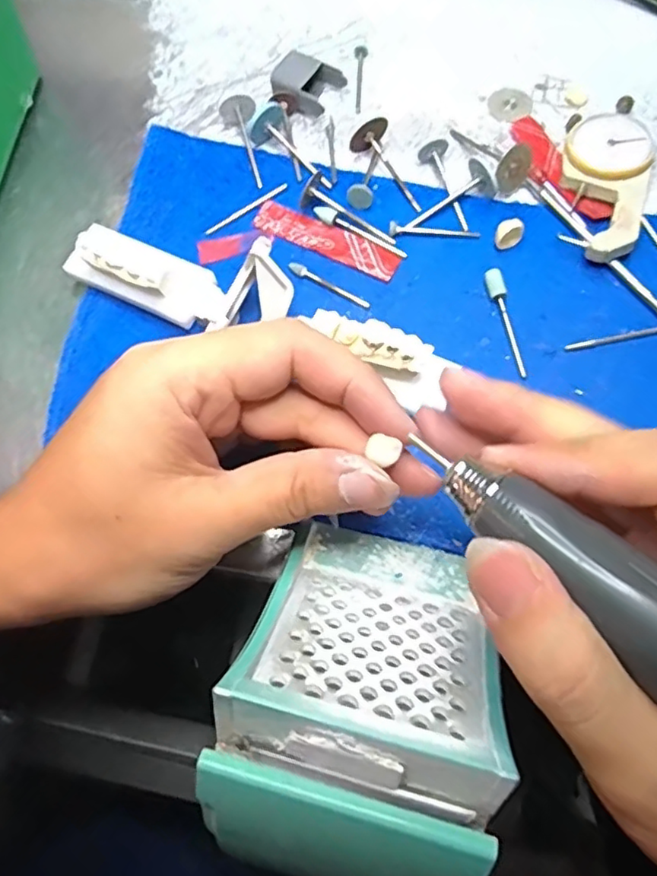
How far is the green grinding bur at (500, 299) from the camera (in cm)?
25.3
